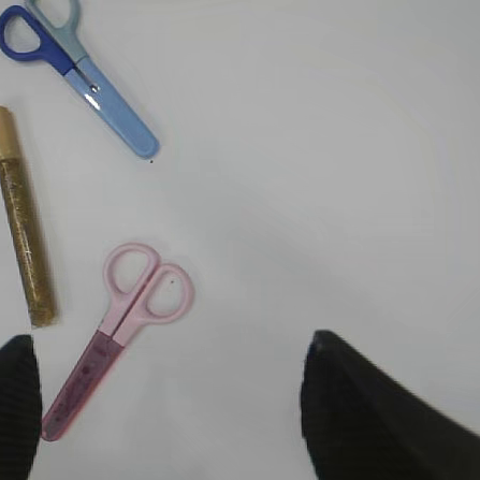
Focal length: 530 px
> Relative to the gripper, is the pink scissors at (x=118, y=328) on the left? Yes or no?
yes
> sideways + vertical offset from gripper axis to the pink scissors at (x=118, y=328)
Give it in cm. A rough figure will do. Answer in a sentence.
The sideways and vertical offset from the gripper's axis to the pink scissors at (x=118, y=328) is 3 centimetres left and 10 centimetres down.
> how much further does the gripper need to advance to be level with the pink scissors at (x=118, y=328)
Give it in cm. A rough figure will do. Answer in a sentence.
The along-axis distance from the fingertips to the pink scissors at (x=118, y=328) works out to 15 centimetres.
